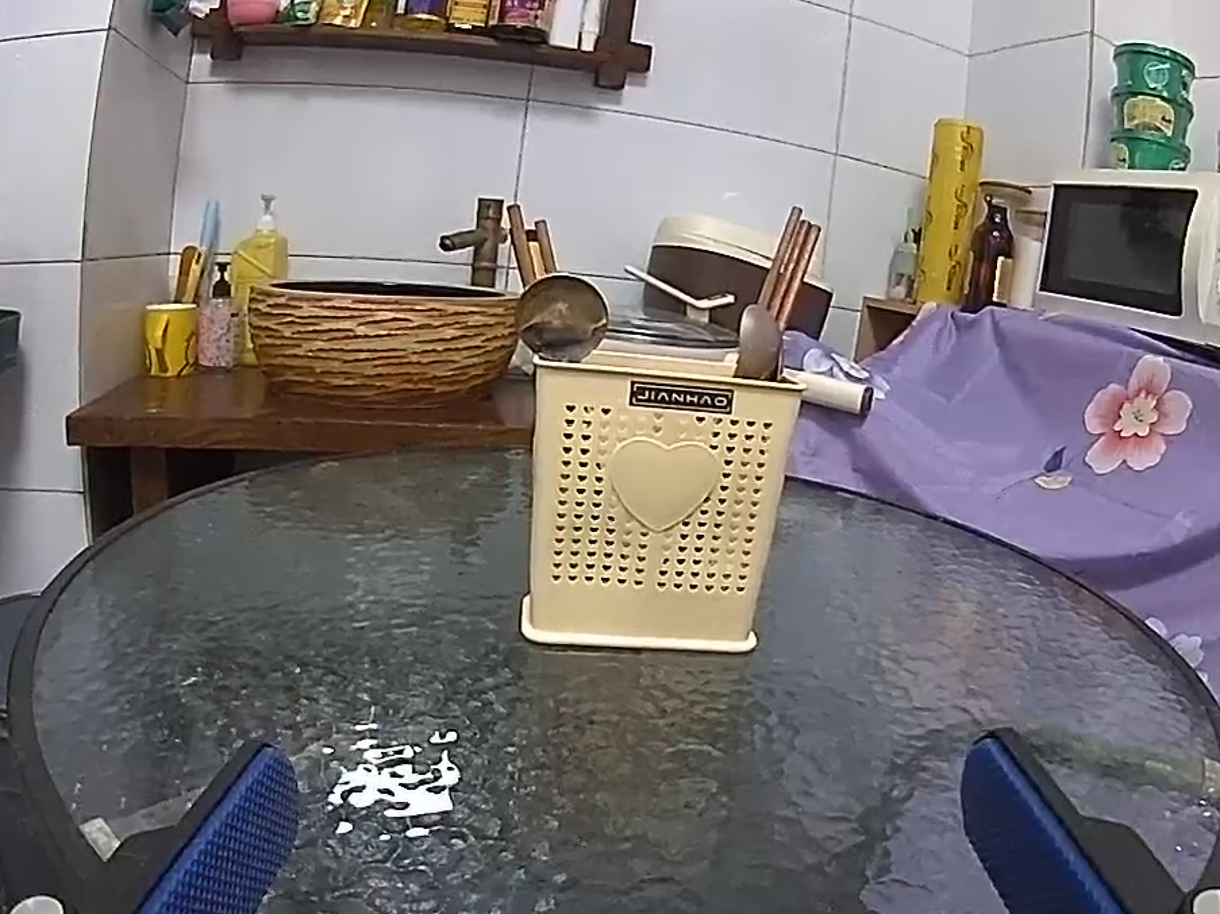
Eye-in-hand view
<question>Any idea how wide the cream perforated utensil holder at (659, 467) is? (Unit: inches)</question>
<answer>5.2</answer>
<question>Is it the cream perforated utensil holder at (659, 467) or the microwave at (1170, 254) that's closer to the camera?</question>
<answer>cream perforated utensil holder</answer>
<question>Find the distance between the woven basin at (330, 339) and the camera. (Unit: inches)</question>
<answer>36.8</answer>
